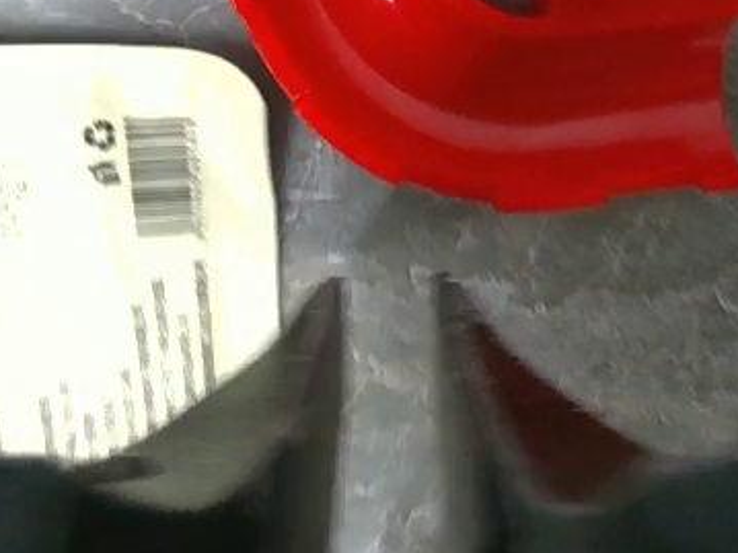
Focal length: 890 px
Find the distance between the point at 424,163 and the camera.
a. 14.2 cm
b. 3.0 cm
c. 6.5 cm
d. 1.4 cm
a. 14.2 cm
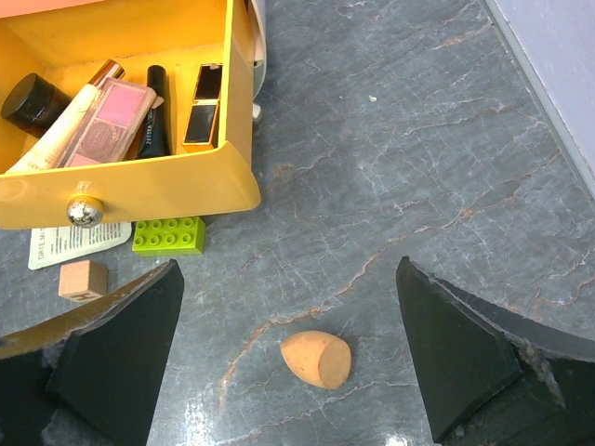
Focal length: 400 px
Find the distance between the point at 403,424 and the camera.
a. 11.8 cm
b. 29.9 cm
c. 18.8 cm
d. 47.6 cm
b. 29.9 cm
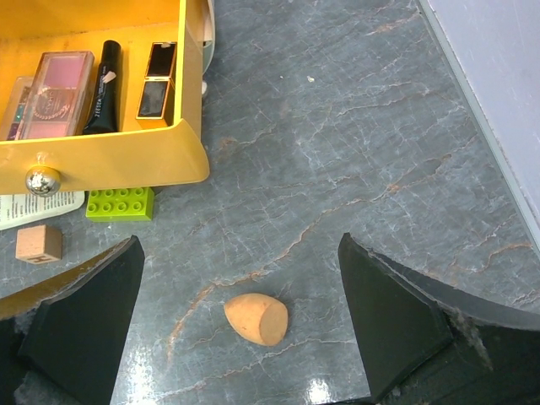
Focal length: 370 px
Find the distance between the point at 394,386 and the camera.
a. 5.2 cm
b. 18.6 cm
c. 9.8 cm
c. 9.8 cm
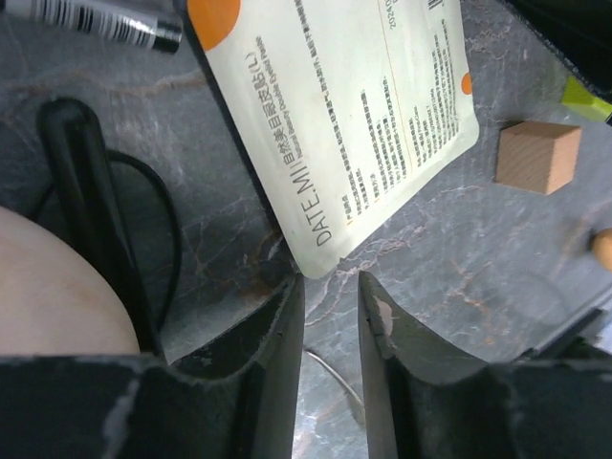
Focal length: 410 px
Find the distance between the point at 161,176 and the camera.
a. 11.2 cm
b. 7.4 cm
a. 11.2 cm
